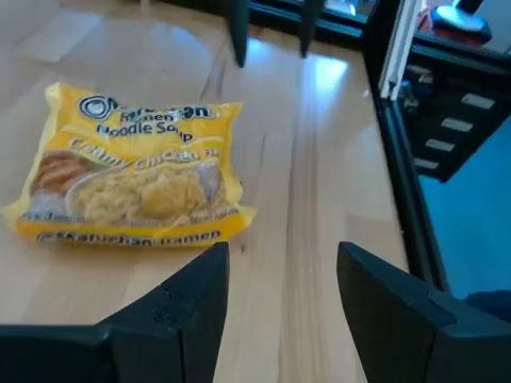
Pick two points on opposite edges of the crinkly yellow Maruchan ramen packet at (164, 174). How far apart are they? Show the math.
Actual span ~ 12.5 cm
Opposite edges: (36, 160), (239, 183)
Apparent span = sqrt((239 - 36)**2 + (183 - 160)**2) = 204 px
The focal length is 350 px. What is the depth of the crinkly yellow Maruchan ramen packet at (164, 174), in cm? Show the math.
Depth = focal length * actual span / apparent span = 350 * 12.5 / 204 = 21.4 cm
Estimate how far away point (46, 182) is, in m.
0.199
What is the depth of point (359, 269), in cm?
8.7
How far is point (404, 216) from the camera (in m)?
0.293
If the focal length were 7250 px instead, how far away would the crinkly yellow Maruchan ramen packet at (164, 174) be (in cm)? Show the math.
Depth = focal length * actual span / apparent span = 7250 * 12.5 / 204 = 444.2 cm
